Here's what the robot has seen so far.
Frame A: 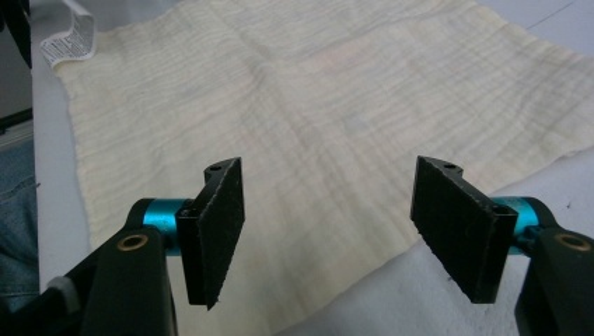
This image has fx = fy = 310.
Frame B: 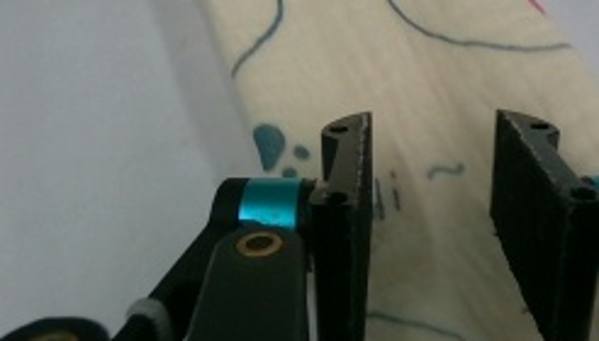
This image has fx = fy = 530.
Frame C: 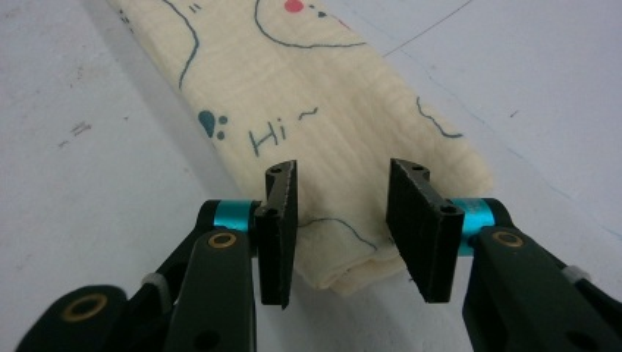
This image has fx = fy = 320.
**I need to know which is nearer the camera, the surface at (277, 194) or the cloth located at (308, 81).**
The surface at (277, 194).

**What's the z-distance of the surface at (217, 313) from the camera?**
1.9 in.

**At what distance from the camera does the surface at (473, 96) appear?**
5.2 in.

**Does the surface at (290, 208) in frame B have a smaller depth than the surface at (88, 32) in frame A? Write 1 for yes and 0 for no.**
1

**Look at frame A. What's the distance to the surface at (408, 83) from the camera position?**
7.5 in.

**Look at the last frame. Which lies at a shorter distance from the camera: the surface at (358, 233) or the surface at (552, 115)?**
The surface at (358, 233).

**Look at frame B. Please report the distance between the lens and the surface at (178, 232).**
5.0 in.

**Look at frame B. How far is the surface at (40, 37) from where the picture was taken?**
6.4 in.

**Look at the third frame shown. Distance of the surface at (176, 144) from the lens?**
5.3 in.

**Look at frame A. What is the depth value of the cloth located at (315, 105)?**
7.4 in.

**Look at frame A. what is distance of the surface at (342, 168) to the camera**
6.2 in.

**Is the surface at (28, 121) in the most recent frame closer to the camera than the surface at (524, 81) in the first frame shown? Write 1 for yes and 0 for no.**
1

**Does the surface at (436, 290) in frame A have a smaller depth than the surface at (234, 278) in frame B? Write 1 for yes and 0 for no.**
0

